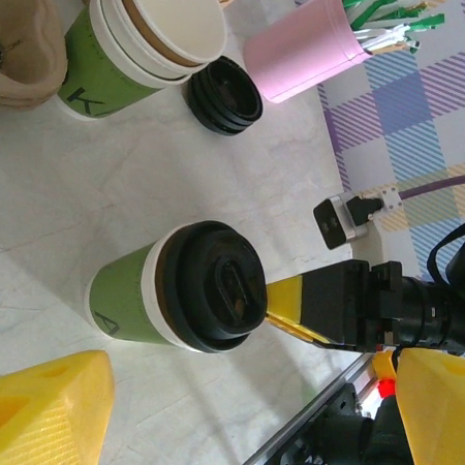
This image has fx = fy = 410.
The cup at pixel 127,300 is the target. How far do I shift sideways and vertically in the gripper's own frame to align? You'd move 8.6 cm left and 10.2 cm down.
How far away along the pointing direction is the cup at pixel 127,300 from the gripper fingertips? 16.0 cm.
